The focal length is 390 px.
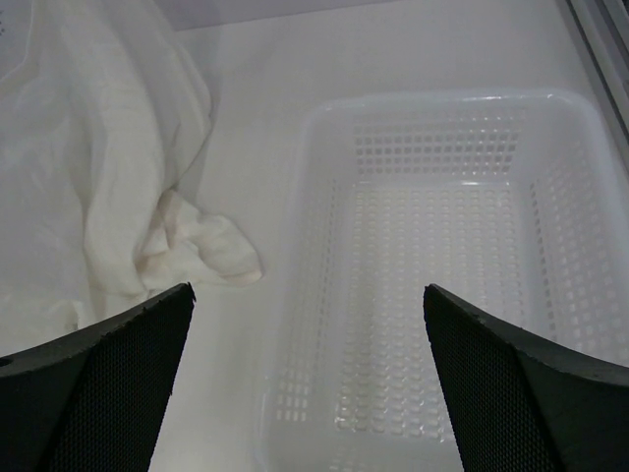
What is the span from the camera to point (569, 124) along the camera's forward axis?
0.339m

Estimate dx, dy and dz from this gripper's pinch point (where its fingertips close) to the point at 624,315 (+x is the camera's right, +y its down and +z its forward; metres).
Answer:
(0.218, 0.032, 0.114)

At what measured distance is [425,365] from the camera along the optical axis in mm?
362

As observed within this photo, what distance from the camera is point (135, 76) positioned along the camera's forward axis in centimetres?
41.6

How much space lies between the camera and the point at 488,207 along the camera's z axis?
41.6cm

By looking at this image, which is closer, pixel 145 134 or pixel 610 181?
pixel 610 181

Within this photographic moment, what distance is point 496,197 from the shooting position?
0.419 m

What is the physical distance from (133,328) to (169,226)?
1.251 feet

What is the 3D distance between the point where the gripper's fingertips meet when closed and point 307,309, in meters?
0.198

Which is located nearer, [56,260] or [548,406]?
[548,406]

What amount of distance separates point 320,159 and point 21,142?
10.99 inches

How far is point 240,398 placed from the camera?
1.258 feet

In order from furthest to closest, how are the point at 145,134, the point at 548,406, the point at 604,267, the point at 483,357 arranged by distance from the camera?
the point at 145,134 > the point at 604,267 > the point at 483,357 > the point at 548,406

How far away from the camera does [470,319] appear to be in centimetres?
10.7

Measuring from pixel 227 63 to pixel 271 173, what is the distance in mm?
234

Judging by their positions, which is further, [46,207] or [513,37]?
[513,37]

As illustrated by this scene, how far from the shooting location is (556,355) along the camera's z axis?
8.2 cm

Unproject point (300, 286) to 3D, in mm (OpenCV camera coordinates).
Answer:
(-12, 41, 334)

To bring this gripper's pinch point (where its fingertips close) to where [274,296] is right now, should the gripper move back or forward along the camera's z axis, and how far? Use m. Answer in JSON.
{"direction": "forward", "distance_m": 0.163}

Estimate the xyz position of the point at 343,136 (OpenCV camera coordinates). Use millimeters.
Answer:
(30, -108, 402)

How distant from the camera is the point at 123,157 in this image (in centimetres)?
42.7

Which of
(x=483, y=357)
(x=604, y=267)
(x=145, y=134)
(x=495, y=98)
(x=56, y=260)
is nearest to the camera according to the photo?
(x=483, y=357)

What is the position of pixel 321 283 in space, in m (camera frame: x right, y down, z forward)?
(0.007, 0.043, 0.375)

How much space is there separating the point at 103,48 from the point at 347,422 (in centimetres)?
44.7

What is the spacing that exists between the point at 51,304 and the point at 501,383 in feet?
1.389

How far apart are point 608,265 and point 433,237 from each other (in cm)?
16.1

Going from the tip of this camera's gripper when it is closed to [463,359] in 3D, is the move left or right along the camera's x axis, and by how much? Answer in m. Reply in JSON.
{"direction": "right", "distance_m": 0.047}
